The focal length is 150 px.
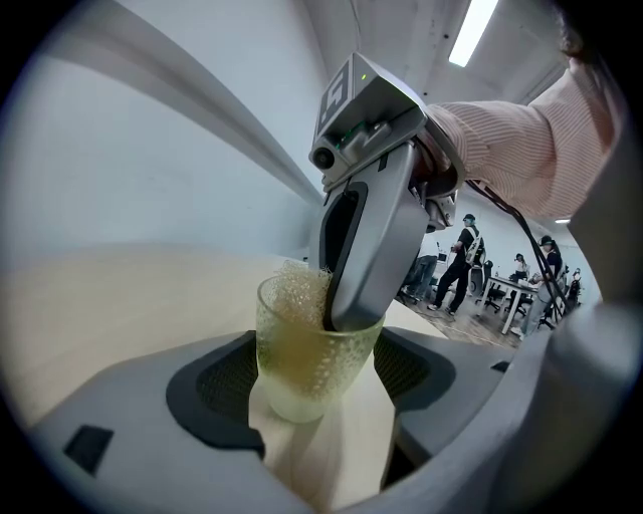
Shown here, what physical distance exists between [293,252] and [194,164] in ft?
5.497

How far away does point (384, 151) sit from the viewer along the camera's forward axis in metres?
0.094

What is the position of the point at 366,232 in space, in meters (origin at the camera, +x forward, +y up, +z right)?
(0.086, 0.014, 0.027)

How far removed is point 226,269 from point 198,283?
0.127 metres

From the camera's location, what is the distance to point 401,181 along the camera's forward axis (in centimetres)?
7.6

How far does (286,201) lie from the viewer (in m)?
1.570

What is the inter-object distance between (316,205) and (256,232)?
1.732 metres

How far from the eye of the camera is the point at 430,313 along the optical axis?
182.2cm

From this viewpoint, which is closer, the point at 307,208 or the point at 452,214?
the point at 452,214

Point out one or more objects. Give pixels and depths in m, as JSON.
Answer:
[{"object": "cup", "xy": [302, 350], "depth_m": 0.065}]

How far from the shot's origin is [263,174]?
1.071 metres

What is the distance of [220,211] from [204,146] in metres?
0.367

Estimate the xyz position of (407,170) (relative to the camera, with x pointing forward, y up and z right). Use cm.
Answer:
(7.6, 5.2, 5.2)

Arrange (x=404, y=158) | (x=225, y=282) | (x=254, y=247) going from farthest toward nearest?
(x=254, y=247), (x=225, y=282), (x=404, y=158)

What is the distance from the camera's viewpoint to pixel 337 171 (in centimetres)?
12.9

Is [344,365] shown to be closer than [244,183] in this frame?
Yes

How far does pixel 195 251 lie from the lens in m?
0.483

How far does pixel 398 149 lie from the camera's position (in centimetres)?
8.5
